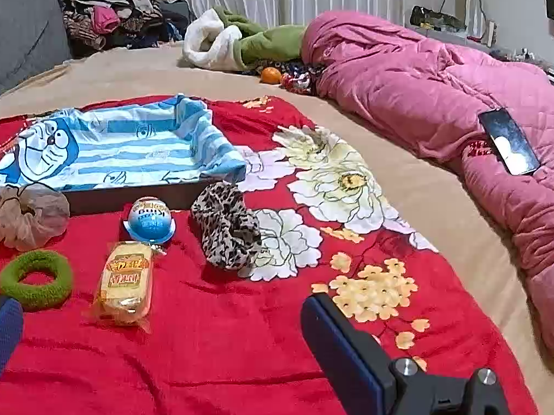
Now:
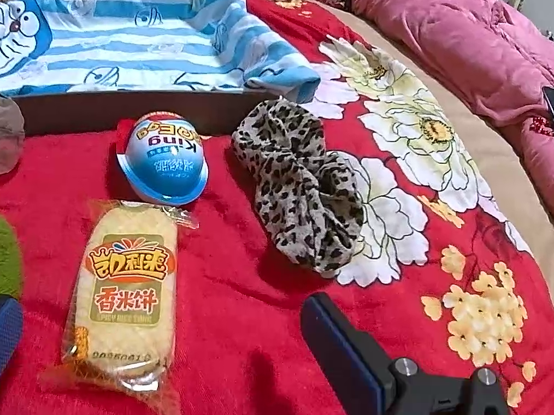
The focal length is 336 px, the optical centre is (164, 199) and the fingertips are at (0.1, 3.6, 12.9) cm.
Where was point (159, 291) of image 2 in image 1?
[140, 274]
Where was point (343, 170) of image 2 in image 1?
[244, 215]
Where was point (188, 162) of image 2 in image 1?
[160, 222]
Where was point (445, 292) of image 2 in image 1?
[331, 280]
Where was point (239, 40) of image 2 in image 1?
[203, 145]
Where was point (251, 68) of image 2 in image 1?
[209, 164]
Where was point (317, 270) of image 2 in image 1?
[227, 267]
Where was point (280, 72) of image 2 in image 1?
[220, 164]
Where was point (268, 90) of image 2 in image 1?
[213, 177]
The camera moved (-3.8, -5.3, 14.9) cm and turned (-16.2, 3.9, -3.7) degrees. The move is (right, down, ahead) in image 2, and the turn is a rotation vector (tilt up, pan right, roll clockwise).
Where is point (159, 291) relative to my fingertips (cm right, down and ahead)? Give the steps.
Same point in image 1: (140, 274)
Lens distortion: small
With the camera's turn undone = (140, 274) rotated by (16.2, -3.9, 3.7) degrees = (116, 176)
Disparity in y = 176 - 291 = -115 px
Pixels from centre = 176 - 199 = -23 px
Depth = (focal length × move down - pixels from centre × move ahead) / disparity = (336 × (-5.3) - (-23) × 14.9) / (-115) = (-1780.8 - (-342.7)) / (-115) = -1438.1 / (-115) = 12.5 cm
Right of the camera = (x - centre x) × depth / focal length = (159 - 164) × 12.5 / 336 = -0.2 cm
Down from the camera = (y - centre y) × depth / focal length = (291 - 199) × 12.5 / 336 = 3.4 cm
Offset = (right, down, depth) - fingertips = (-0.2, 3.4, 12.5) - (0.1, 3.6, 12.9) = (-0.3, -0.2, -0.4) cm
Between the fingers? yes
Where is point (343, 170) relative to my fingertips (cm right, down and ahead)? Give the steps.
Same point in image 1: (244, 215)
Lens distortion: too large to triangulate
Depth by eye ≈ 16.1 cm
Right of the camera ≈ 9.6 cm
Down from the camera ≈ -1.6 cm
Offset = (right, down, depth) - fingertips = (9.6, -1.6, 16.1) - (0.1, 3.6, 12.9) = (9.5, -5.2, 3.2) cm
Between the fingers? no
